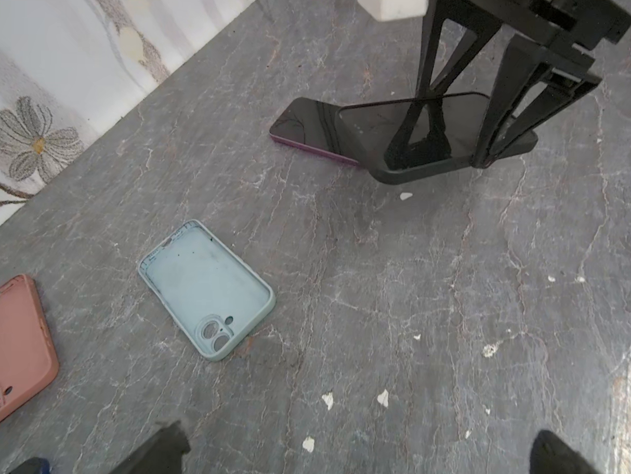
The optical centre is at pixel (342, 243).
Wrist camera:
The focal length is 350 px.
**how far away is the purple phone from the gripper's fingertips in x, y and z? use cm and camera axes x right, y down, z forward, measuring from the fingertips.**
(-6.1, -18.0, 32.7)

